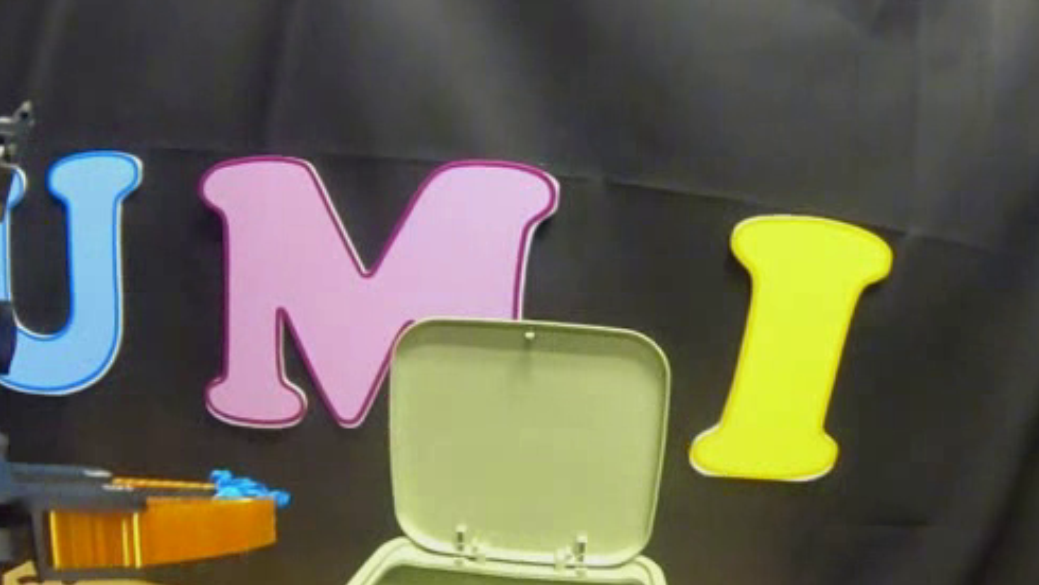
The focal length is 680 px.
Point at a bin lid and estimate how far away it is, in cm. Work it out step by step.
Pixel: (526, 399)
Endpoints: (389, 434), (662, 450)
Size in pixels = √((662 − 389)² + (450 − 434)²) = 273 px
Physical size ≈ 19.4 cm
Distance = focal length × physical size ÷ size in pixels = 680 × 19.4 ÷ 273 = 48.3 cm
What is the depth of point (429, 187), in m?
0.57
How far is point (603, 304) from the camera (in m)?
0.61
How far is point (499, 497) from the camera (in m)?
0.48
